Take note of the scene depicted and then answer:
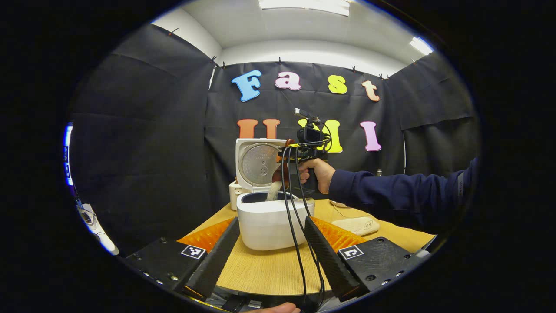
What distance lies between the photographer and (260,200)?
0.536 m

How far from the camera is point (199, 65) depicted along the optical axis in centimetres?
74.7

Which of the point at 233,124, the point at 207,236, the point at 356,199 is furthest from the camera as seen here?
the point at 233,124

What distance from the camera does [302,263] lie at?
257mm

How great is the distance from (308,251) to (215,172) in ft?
2.844

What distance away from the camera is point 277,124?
1.011 metres

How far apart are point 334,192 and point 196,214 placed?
94.0cm

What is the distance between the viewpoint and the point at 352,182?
271 mm

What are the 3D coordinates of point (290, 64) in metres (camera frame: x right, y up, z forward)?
(0.113, 1.001, 1.007)

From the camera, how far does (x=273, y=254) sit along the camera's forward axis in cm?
30.6

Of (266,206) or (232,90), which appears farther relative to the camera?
(232,90)

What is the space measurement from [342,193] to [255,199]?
1.143 ft

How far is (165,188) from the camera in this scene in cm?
60.6

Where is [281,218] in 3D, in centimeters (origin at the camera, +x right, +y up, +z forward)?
(0.7, -16.5, 31.1)

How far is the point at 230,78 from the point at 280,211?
1.244m

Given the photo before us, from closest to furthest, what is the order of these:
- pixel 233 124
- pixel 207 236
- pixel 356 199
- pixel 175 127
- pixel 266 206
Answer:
pixel 207 236
pixel 356 199
pixel 266 206
pixel 175 127
pixel 233 124

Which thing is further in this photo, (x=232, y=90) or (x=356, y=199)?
(x=232, y=90)

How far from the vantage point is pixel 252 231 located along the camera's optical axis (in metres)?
0.299

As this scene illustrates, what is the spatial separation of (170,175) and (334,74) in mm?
1623

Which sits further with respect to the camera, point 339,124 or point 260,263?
point 339,124

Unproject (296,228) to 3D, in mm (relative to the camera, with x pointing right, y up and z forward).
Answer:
(50, -211, 328)

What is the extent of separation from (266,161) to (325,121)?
2.360ft

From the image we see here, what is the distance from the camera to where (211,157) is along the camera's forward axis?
949mm
